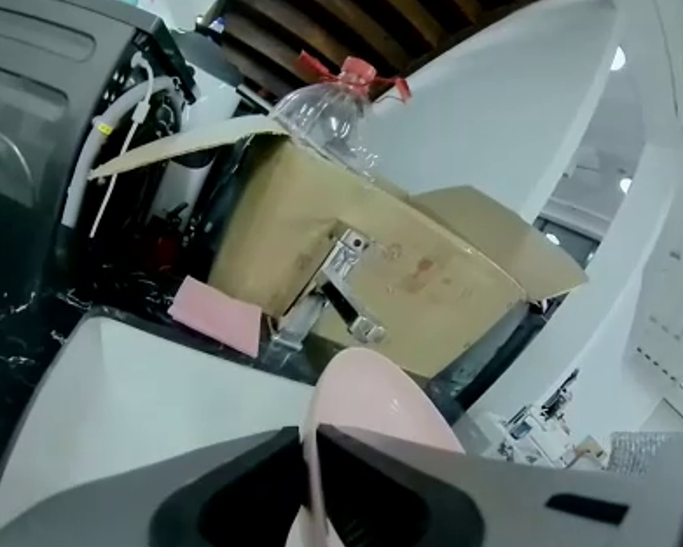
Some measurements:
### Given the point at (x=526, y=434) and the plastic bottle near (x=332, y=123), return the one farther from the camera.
point at (x=526, y=434)

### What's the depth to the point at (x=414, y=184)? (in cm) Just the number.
127

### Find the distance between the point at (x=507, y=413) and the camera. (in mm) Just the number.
1225

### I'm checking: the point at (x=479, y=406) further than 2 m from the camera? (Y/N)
N

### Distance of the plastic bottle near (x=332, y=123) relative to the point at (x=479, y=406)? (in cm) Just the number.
158

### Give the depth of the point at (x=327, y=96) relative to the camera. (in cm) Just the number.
42

